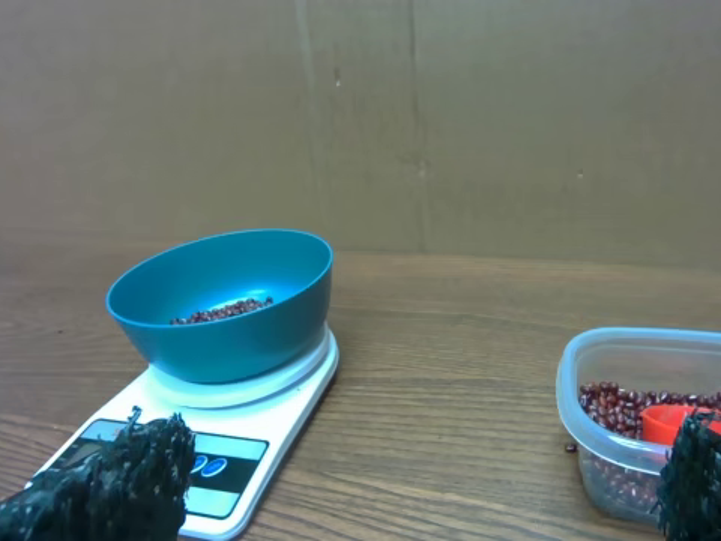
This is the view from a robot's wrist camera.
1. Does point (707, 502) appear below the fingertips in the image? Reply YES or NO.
YES
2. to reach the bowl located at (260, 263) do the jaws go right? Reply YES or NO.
NO
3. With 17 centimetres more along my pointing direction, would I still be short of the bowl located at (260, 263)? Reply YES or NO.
YES
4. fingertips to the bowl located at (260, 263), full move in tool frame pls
left 16.7 centimetres, then down 11.7 centimetres, then forward 34.9 centimetres
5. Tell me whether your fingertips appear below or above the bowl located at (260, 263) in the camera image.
below
